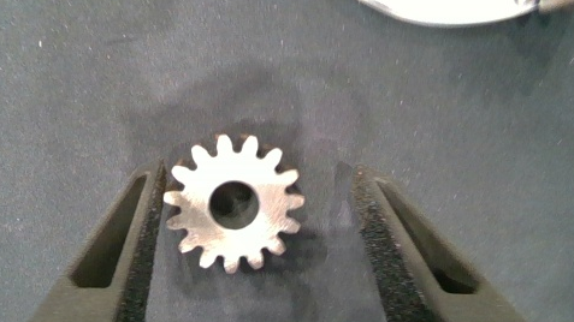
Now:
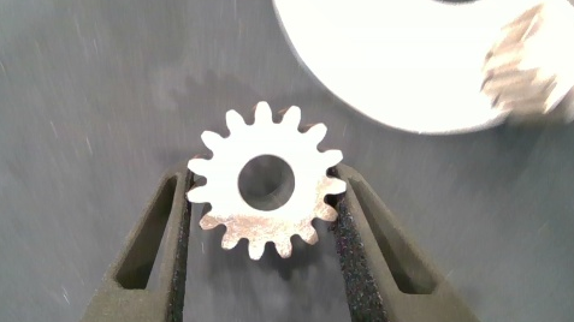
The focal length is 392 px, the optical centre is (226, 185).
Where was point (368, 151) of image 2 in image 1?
[371, 52]
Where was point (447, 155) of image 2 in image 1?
[459, 58]
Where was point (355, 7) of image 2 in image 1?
out of view
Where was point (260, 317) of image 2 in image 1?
hidden
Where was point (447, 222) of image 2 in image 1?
[455, 137]
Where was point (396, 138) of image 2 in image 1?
[403, 37]
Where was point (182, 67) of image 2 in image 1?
out of view
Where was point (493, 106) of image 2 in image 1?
out of view
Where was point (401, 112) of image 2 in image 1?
[410, 2]
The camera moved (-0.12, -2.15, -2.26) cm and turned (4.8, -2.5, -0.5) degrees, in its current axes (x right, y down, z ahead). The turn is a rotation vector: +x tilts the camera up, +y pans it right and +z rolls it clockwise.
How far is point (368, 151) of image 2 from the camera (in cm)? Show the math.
In image 1: (371, 52)
Lens distortion: small
With the camera's turn undone = (371, 52) rotated by (-4.8, 2.5, 0.5) degrees = (388, 87)
Disparity in y = 87 - 151 = -64 px
Pixels from centre = 87 - 185 = -98 px
Depth = (focal length * move down - pixels from centre * move ahead) / disparity = (392 * (-2.15) - (-98) * (-2.26)) / (-64) = (-842.8 - 221.48) / (-64) = -1064.28 / (-64) = 16.6 cm
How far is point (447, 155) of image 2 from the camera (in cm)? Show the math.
In image 1: (459, 58)
Lens distortion: small
With the camera's turn undone = (459, 58) rotated by (-4.8, 2.5, 0.5) degrees = (478, 93)
Disparity in y = 93 - 155 = -62 px
Pixels from centre = 93 - 185 = -92 px
Depth = (focal length * move down - pixels from centre * move ahead) / disparity = (392 * (-2.15) - (-92) * (-2.26)) / (-62) = (-842.8 - 207.92) / (-62) = -1050.72 / (-62) = 16.9 cm
